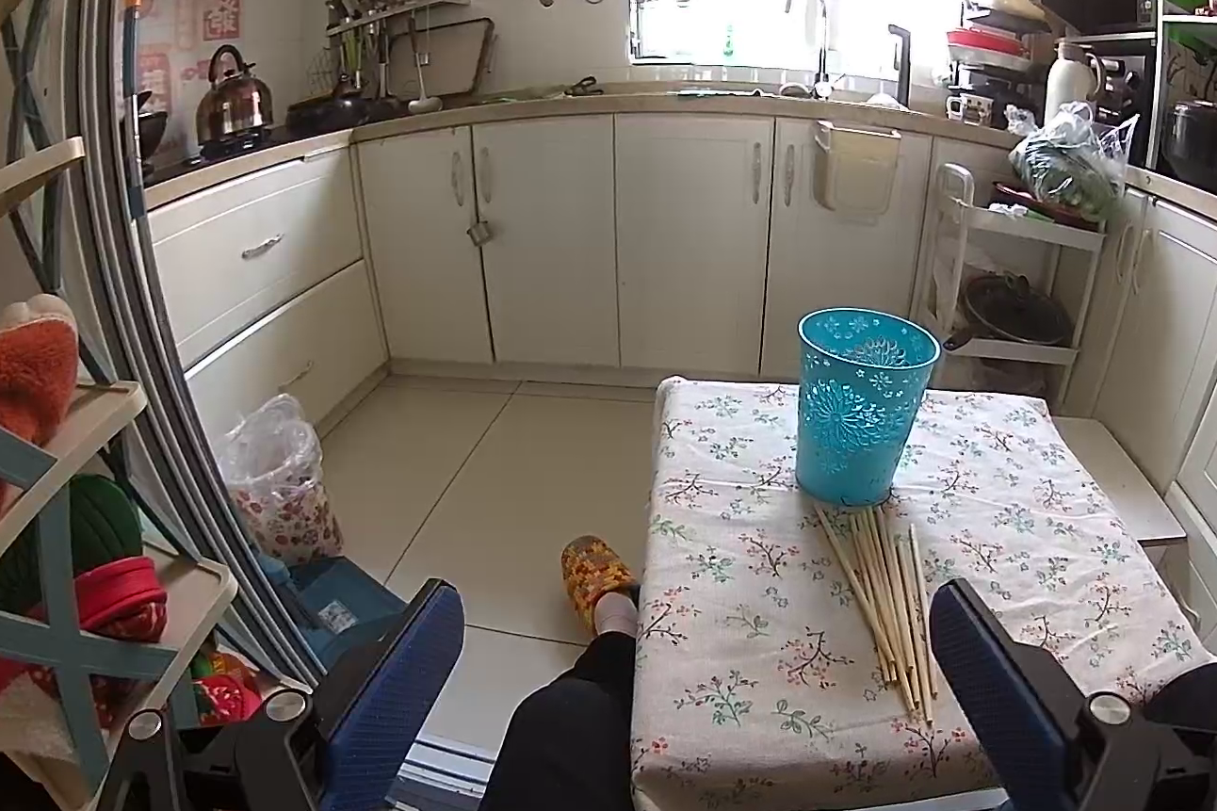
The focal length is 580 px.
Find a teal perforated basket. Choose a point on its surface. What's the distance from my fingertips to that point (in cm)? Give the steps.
Where the fingertips would meet: at (691, 573), depth ≈ 13.1 cm
Teal perforated basket: at (867, 343), depth ≈ 56.4 cm
Forward = object depth - fingertip depth = 56.4 - 13.1 = 43.3 cm
Right of the fingertips ≈ 17.6 cm
Down from the fingertips ≈ -11.4 cm
Straight-line distance = sqrt(forward^2 + right^2 + down^2) = sqrt(43.3^2 + 17.6^2 + (-11.4)^2) = 48.1 cm
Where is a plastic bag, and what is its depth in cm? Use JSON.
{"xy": [270, 453], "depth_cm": 84.8}
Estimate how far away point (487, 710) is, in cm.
76.2
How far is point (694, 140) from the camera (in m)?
1.206
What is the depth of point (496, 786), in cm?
31.3
